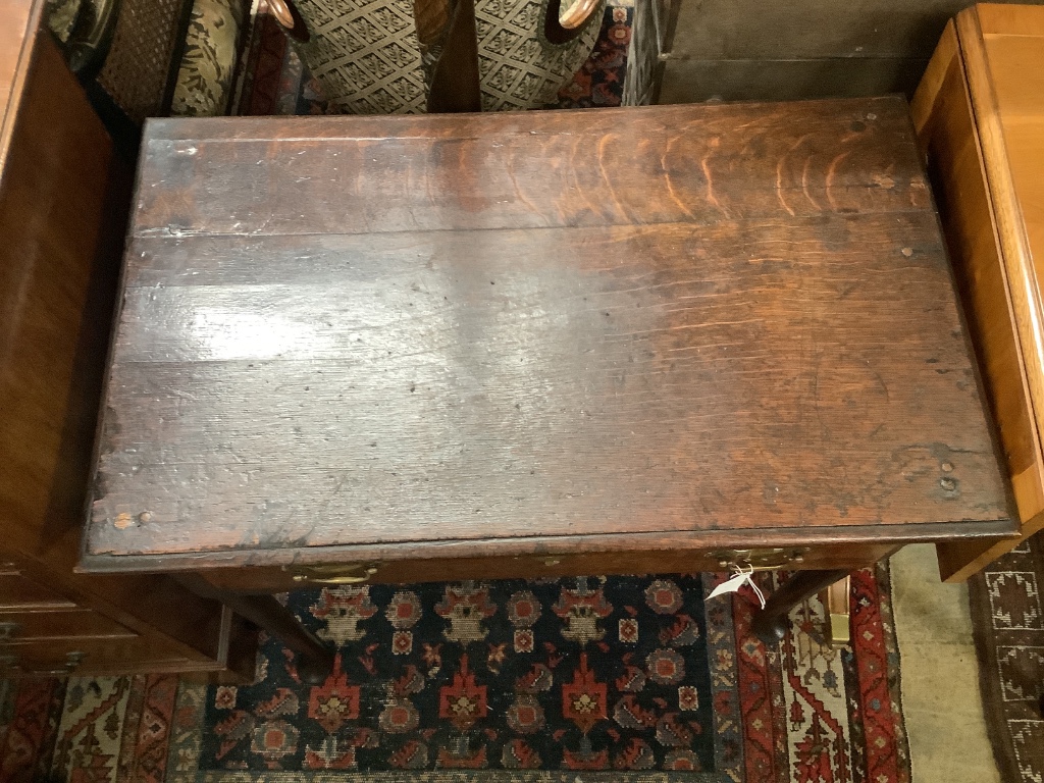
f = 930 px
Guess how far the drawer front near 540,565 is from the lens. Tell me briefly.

It's 0.915 meters away.

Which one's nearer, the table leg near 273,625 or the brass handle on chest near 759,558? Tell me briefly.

Looks like the brass handle on chest.

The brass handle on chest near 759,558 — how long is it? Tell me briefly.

Roughly 0.088 meters at its longest.

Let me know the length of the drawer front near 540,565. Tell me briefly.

It's 0.667 meters long.

